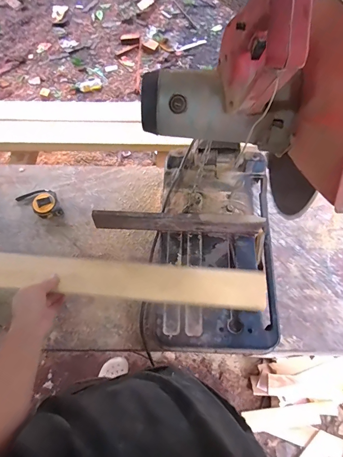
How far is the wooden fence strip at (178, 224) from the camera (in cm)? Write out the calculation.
Edges: (92, 219), (265, 225)
Actual span ≈ 37.2 cm
Apparent span = sqrt((265 - 92)^2 + (225 - 219)^2) = 173 px
Focal length ≈ 310 px
Depth = focal length * actual span / apparent span = 310 * 37.2 / 173 = 66.7 cm
